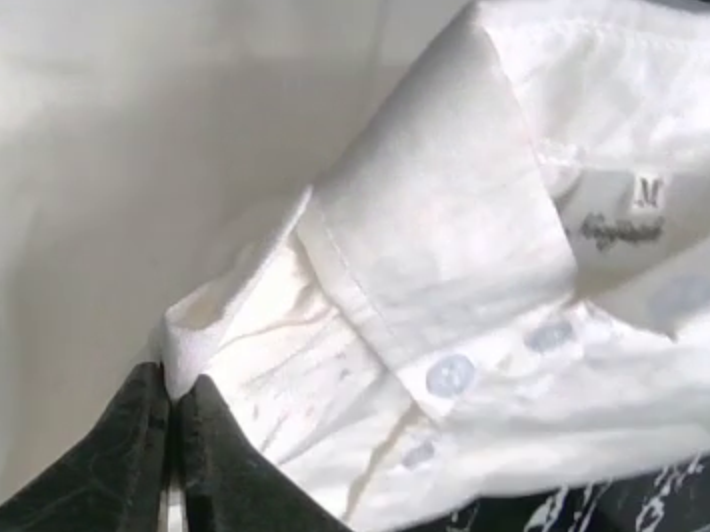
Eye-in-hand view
Roughly how far is the spot at pixel x=75, y=485 from the spot at pixel x=699, y=367 in the actual scene? 20.2 centimeters
How far is the spot at pixel x=699, y=301 away from the spot at pixel x=1, y=193? 16.7 centimeters
Camera distance of the spot at pixel x=75, y=485? 8.7 centimeters
